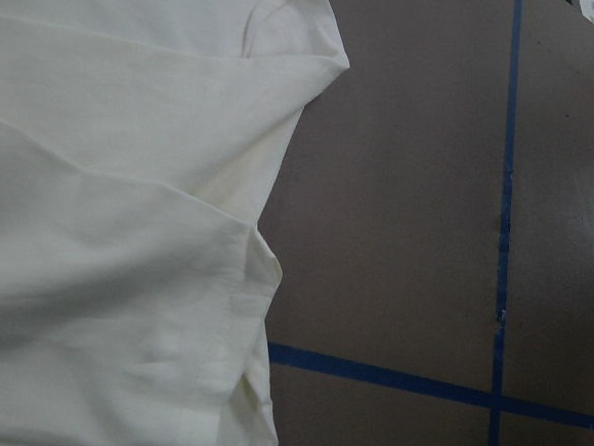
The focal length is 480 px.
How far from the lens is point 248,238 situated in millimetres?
241

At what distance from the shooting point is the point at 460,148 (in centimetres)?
35.4

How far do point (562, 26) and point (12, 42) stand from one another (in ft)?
1.56

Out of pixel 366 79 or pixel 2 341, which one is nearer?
pixel 2 341

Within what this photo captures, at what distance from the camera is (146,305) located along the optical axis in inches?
8.55

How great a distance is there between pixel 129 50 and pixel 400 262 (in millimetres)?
199

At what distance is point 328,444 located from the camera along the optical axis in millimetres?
257

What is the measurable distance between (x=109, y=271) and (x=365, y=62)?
215 millimetres

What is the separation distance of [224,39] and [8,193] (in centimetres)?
14.1

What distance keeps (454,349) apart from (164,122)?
0.749 feet

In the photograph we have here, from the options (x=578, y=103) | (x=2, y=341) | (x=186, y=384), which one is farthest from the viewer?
(x=578, y=103)

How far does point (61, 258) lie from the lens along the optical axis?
206 millimetres

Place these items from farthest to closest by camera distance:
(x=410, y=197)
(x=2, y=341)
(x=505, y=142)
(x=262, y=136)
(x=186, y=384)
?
(x=505, y=142) → (x=410, y=197) → (x=262, y=136) → (x=186, y=384) → (x=2, y=341)

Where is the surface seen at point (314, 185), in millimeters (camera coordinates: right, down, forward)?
(11, -23, 285)

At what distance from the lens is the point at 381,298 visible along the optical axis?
11.50 inches

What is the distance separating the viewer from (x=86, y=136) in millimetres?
226

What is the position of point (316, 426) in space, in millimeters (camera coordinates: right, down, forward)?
(11, 108, 255)

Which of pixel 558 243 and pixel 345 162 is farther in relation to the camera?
pixel 558 243

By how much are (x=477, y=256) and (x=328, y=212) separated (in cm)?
12.8

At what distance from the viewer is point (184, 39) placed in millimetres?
261

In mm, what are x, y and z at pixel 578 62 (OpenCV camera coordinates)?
(279, -160, 464)

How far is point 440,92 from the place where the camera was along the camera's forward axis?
35.6 centimetres
